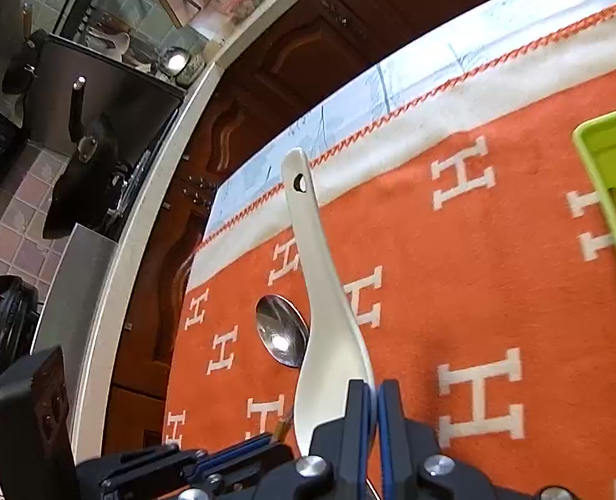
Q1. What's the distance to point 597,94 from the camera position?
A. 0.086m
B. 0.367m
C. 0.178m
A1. C

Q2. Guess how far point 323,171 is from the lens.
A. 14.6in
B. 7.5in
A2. A

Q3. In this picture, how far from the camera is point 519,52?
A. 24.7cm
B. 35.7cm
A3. A

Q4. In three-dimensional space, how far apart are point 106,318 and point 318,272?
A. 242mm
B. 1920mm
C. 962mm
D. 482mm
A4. D

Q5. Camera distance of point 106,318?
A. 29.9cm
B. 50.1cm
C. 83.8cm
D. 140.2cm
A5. B

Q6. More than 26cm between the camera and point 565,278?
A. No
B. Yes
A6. A

